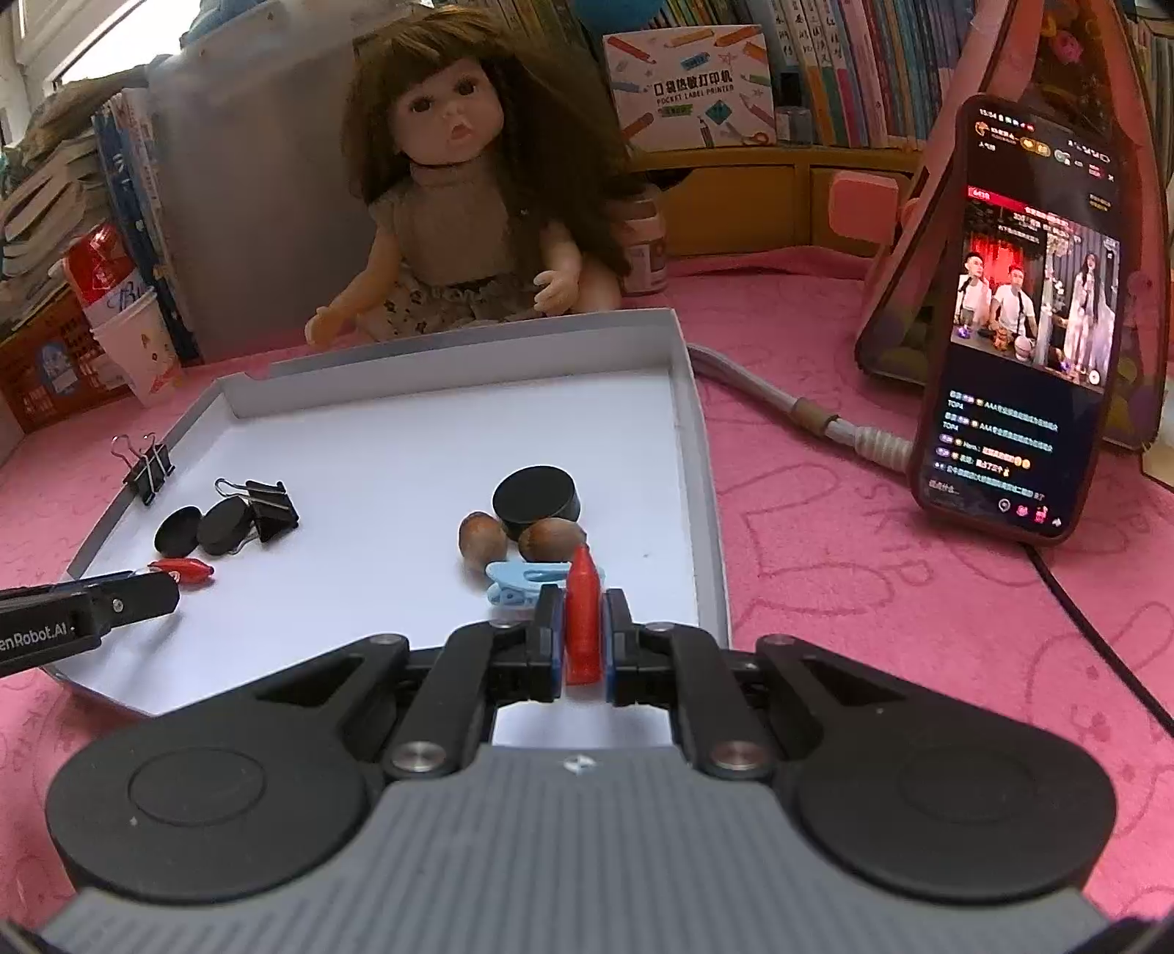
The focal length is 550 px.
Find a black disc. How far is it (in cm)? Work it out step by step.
Location: (532, 494)
Edge pixels: (496, 513), (574, 486)
Apparent size = sqrt((574 - 496)**2 + (513 - 486)**2) = 83 px
Real size ~ 3.2 cm
Distance from the camera = focal length * real size / apparent size = 550 * 3.2 / 83 = 21.2 cm
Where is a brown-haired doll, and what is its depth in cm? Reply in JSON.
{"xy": [486, 157], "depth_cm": 28.8}
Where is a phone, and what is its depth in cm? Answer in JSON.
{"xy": [1025, 343], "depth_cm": 14.8}
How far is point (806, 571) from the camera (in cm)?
18.1
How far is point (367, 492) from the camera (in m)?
0.247
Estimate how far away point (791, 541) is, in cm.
19.2
